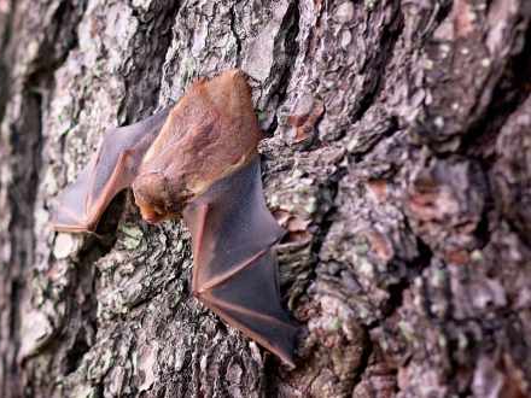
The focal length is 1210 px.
the brown bat at (205, 198) est. width	100 mm.
the brown bat at (205, 198) depth	420 mm.
